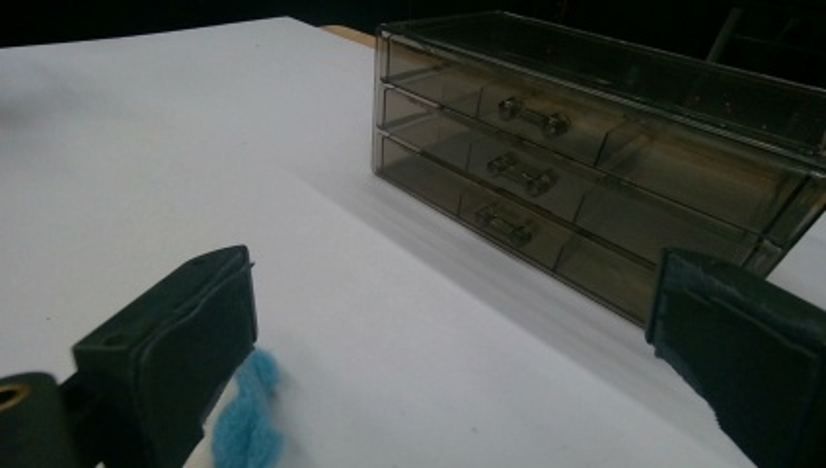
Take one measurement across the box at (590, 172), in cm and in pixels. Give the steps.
Real size ≈ 23.4 cm
Edges: (374, 119), (807, 225)
Size in pixels = √((807 - 374)² + (225 - 119)²) = 446 px
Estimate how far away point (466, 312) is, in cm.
22.0
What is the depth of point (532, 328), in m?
0.215
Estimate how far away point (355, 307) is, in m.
0.218
